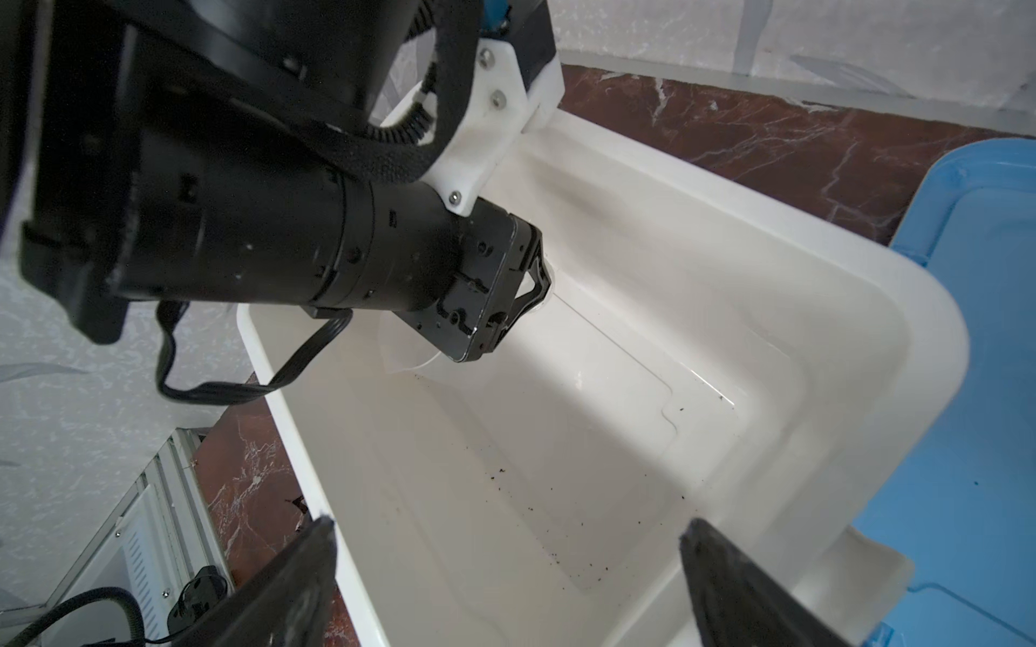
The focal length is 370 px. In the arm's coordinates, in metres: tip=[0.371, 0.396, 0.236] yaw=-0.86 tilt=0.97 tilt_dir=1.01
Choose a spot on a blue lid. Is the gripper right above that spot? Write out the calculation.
Blue lid: pixel (933, 508)
Where the gripper would land: (618, 517)
Offset right in the picture: about 0.180 m
Offset up in the picture: about 0.004 m
Picture right, in the arm's axes = (cos(yaw), sin(yaw)) = (cos(-0.86), sin(-0.86)) = (0.652, -0.758)
Picture up, in the arm's axes = (-sin(yaw), cos(yaw)) = (0.758, 0.652)
Move = offset right * picture right + offset up * picture up = 0.180 * (0.652, -0.758) + 0.004 * (0.758, 0.652) = (0.120, -0.134) m
New position = tip + move = (0.371, 0.396) + (0.120, -0.134) = (0.491, 0.262) m
Length of the move = sqrt(0.120^2 + (-0.134)^2) = 0.180 m
Lined up (within 0.02 m)? 0.180 >= 0.02, so no
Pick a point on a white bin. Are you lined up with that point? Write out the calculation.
White bin: pixel (782, 308)
Where the gripper would land: (618, 517)
Offset right in the picture: about 0.103 m
Offset up in the picture: about 0.083 m
Picture right, in the arm's axes = (cos(yaw), sin(yaw)) = (cos(-0.86), sin(-0.86)) = (0.652, -0.758)
Picture up, in the arm's axes = (-sin(yaw), cos(yaw)) = (0.758, 0.652)
Move = offset right * picture right + offset up * picture up = 0.103 * (0.652, -0.758) + 0.083 * (0.758, 0.652) = (0.130, -0.024) m
New position = tip + move = (0.371, 0.396) + (0.130, -0.024) = (0.501, 0.372) m
Length of the move = sqrt(0.130^2 + (-0.024)^2) = 0.132 m
Lined up (within 0.02 m)? 0.132 >= 0.02, so no
